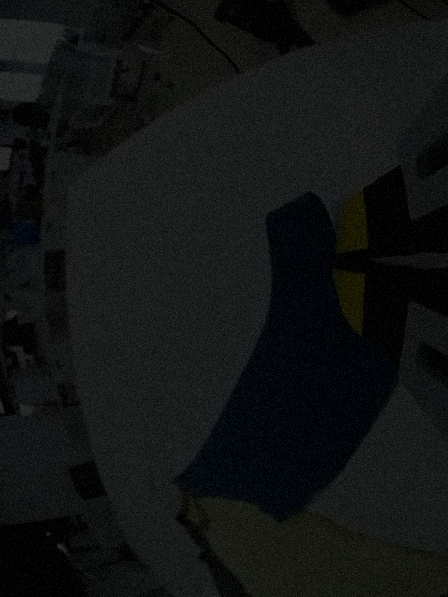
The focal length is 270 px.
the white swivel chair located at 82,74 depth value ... 44.8 inches
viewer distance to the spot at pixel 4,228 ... 165.3 inches
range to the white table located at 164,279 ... 12.6 inches
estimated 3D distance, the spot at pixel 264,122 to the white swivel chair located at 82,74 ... 74.0 inches
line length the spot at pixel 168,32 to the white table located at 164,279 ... 103.8 inches
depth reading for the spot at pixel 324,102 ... 5.6 inches
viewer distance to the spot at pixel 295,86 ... 6.1 inches
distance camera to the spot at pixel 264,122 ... 7.3 inches
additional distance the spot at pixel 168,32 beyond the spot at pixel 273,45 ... 23.5 inches
